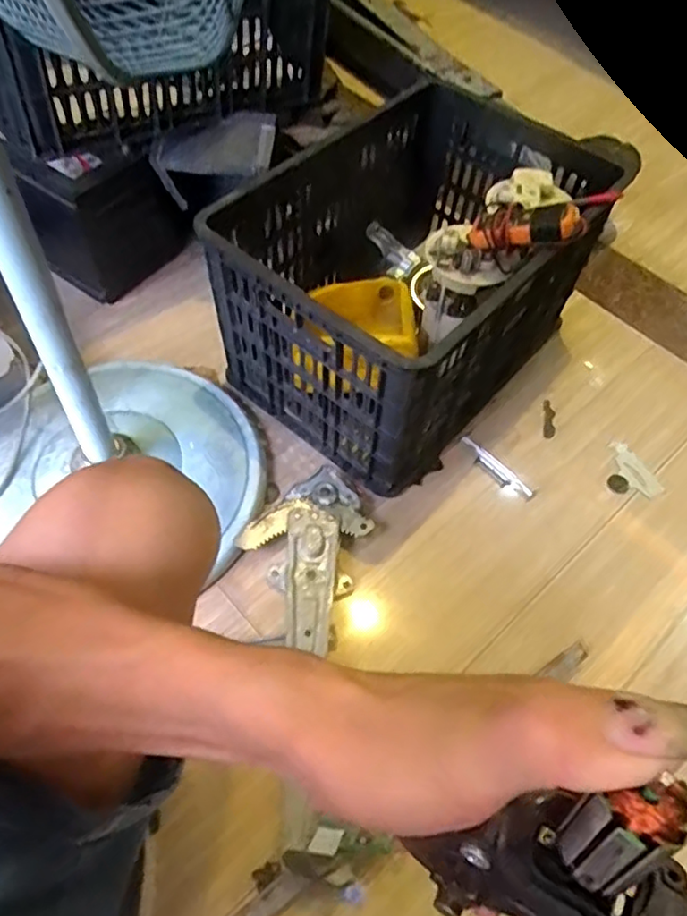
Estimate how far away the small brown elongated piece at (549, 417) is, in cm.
95.7
